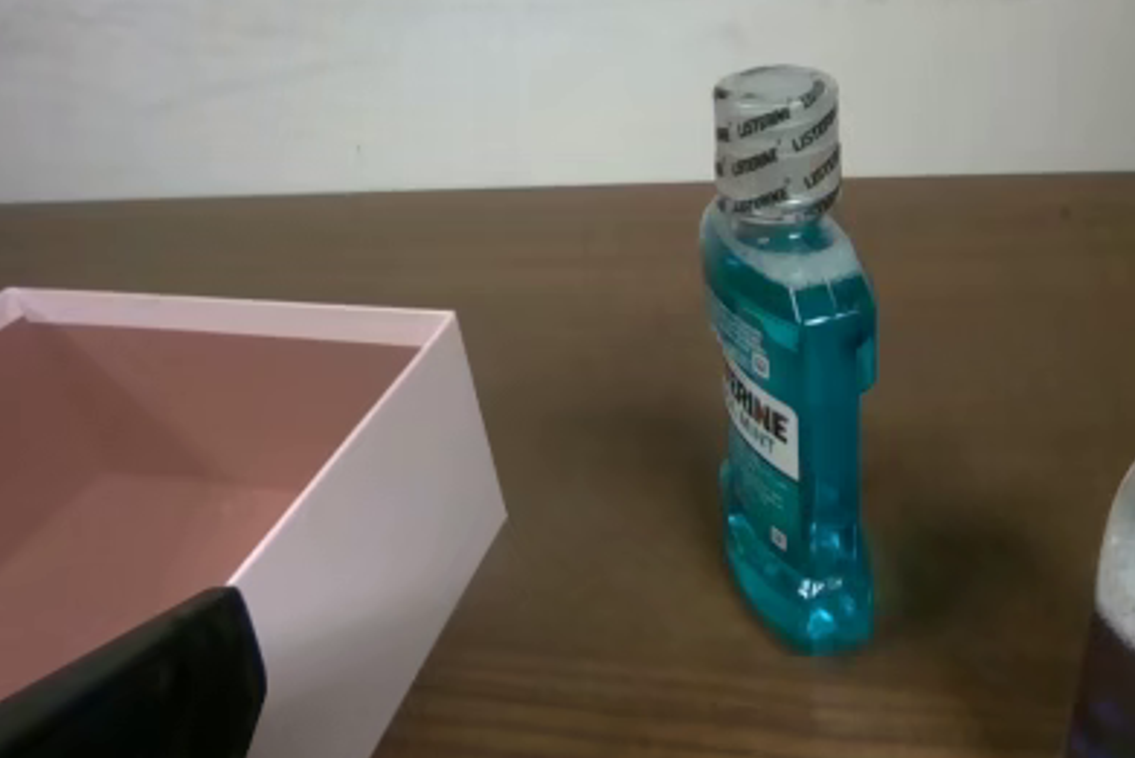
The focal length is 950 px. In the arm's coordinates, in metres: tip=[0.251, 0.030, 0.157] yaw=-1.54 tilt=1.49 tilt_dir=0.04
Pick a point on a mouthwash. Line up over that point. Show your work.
Mouthwash: pixel (788, 402)
Where the gripper would land: below the image
Error right in the image ≈ 0.015 m
Error up in the image ≈ 0.140 m
Image right, in the arm's axes = (cos(yaw), sin(yaw)) = (cos(-1.54), sin(-1.54)) = (0.031, -1.000)
Image up, in the arm's axes = (-sin(yaw), cos(yaw)) = (1.000, 0.031)
Move = error right × image right + error up × image up = 0.015 × (0.031, -1.000) + 0.140 × (1.000, 0.031) = (0.140, -0.011) m
Target = tip + move = (0.251, 0.030) + (0.140, -0.011) = (0.391, 0.019) m
Distance to move = √(0.140² + (-0.011)²) = 0.140 m
Lined up before the move (within 0.02 m)? 0.140 ≥ 0.02, so no
